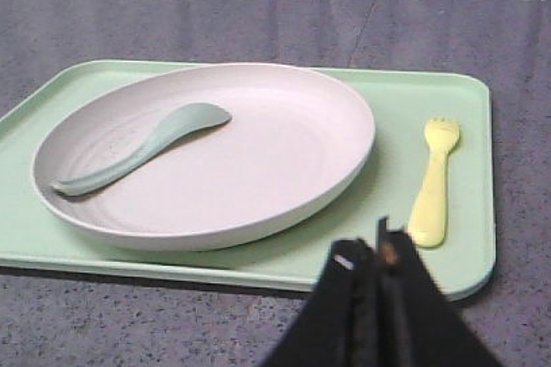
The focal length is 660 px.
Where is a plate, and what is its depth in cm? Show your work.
Position in the image: (249, 178)
Edge pixels: (34, 186), (375, 130)
Apparent size = sqrt((375 - 34)^2 + (186 - 130)^2) = 346 px
Physical size: about 21.4 cm
Depth = focal length * physical size / apparent size = 660 * 21.4 / 346 = 40.8 cm
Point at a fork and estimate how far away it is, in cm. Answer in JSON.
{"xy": [426, 228], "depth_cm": 39.3}
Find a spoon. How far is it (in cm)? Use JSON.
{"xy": [192, 118], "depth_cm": 50.1}
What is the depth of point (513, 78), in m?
0.587
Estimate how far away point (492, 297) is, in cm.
35.3
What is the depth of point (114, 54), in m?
0.659
